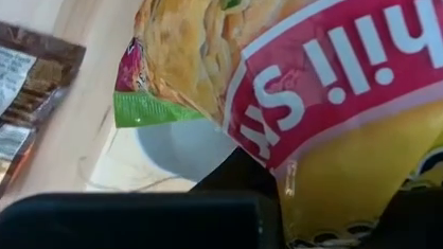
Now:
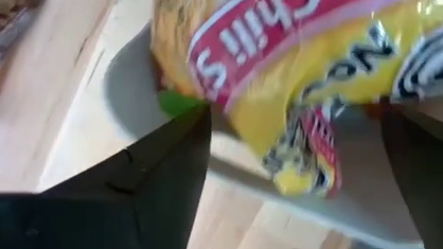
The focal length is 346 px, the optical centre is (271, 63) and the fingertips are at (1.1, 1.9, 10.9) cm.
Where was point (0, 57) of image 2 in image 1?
[35, 131]
